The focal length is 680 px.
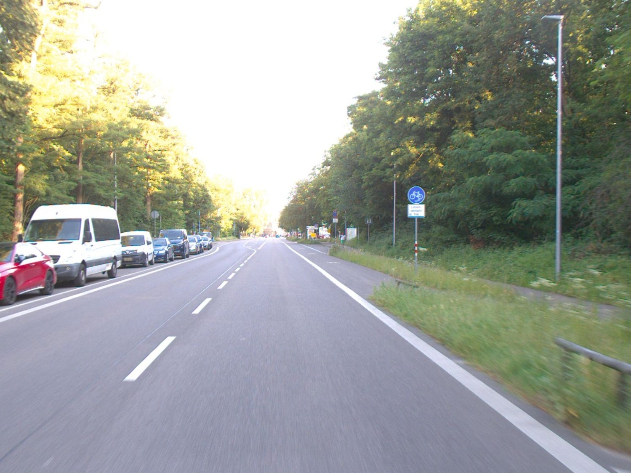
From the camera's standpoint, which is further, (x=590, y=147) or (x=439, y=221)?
(x=439, y=221)

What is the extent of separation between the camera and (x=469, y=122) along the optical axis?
37.9 metres

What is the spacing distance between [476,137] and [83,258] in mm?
20778

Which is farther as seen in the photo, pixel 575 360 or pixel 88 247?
pixel 88 247

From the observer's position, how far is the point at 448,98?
41.7m

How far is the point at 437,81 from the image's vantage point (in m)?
37.6

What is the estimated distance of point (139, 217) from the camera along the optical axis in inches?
2963

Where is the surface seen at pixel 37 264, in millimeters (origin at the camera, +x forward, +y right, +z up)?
(17196, -7136, -685)

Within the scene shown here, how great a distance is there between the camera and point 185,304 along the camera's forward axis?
13798mm

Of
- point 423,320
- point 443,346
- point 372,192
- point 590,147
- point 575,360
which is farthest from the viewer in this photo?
point 372,192

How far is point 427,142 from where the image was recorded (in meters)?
39.6

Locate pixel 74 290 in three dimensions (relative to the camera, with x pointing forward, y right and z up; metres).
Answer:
(18.36, -6.58, -1.40)

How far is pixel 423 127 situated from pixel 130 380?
39770 millimetres

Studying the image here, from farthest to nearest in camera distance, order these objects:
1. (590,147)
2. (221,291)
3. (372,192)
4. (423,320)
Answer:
(372,192) > (590,147) > (221,291) > (423,320)

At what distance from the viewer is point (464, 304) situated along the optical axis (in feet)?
36.8

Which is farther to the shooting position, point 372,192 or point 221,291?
point 372,192

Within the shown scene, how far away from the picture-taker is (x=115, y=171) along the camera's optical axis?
52.6 m

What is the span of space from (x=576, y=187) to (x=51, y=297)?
21.5 meters

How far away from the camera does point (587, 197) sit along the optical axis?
1121 inches

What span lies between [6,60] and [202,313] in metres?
16.4

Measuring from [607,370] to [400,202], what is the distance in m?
55.6

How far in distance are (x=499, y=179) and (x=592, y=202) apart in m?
4.74

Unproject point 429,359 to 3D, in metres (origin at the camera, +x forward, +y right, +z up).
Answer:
(8.34, 1.39, -1.43)
